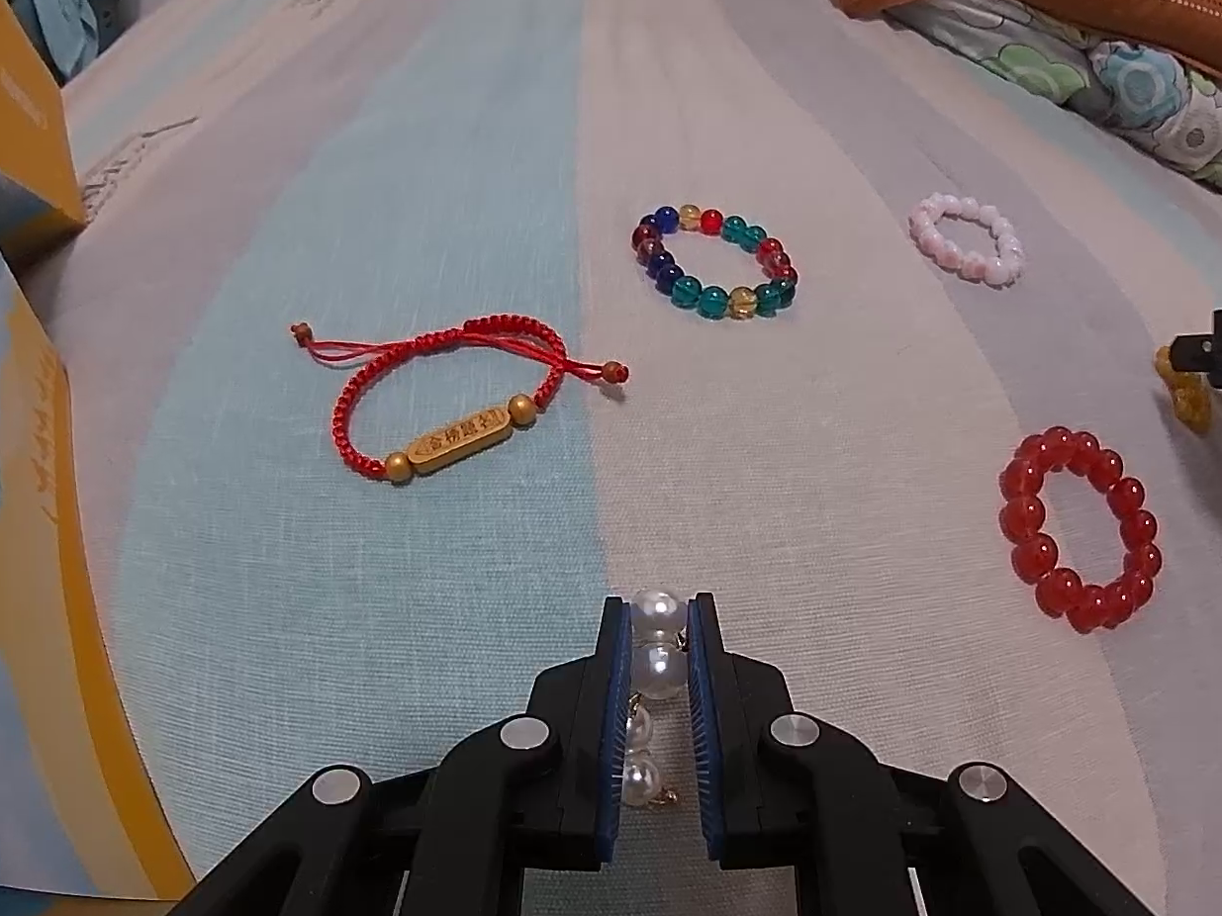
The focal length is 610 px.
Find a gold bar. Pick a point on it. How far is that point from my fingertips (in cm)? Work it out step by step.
Where the fingertips would meet: at (653, 633), depth ≈ 13.1 cm
Gold bar: at (481, 429), depth ≈ 15.8 cm
Forward = object depth − fingertip depth = 15.8 − 13.1 = 2.7 cm
Right of the fingertips ≈ -4.6 cm
Down from the fingertips ≈ -4.7 cm
Straight-line distance = √(forward² + right² + down²) = √(2.7² + (-4.6)² + (-4.7)²) = 7.1 cm
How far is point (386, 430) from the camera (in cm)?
16.1
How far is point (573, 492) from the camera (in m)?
0.16
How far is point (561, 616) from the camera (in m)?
0.14
